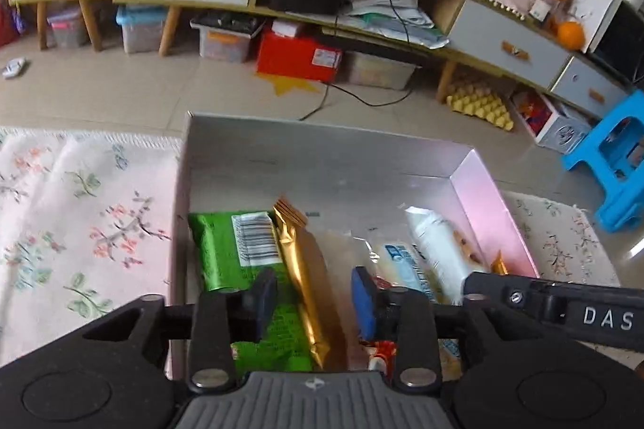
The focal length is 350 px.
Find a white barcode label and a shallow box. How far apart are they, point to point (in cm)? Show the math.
White barcode label: at (254, 229), depth ≈ 17.9 cm
Shallow box: at (354, 180), depth ≈ 28.7 cm
Difference in the image plane ≈ 7.0 cm
Depth difference = 28.7 − 17.9 = 10.8 cm
Straight-line distance = √(difference in the image plane² + depth difference²) = √(7.0² + 10.8²) = 12.9 cm
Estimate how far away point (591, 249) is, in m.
0.33
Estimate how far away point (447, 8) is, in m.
0.83
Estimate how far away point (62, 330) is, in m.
0.15
